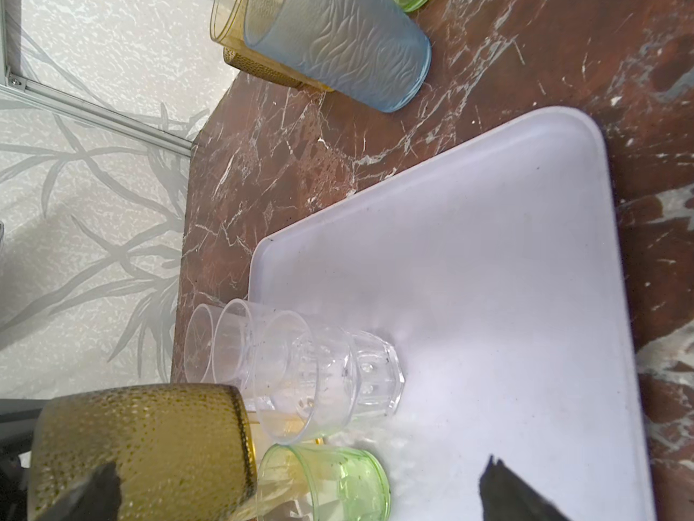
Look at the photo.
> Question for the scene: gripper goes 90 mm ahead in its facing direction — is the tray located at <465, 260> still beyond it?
Yes.
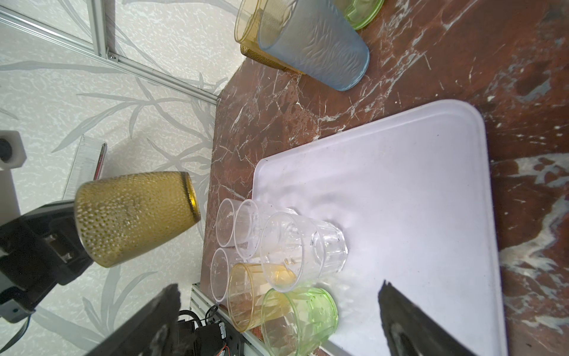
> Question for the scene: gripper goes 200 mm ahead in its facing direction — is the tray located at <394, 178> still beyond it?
No.
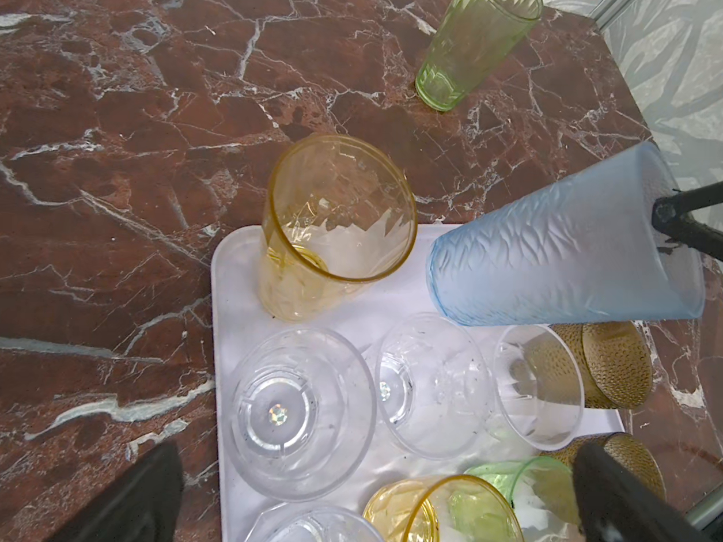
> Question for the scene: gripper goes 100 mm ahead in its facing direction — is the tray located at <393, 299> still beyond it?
Yes.
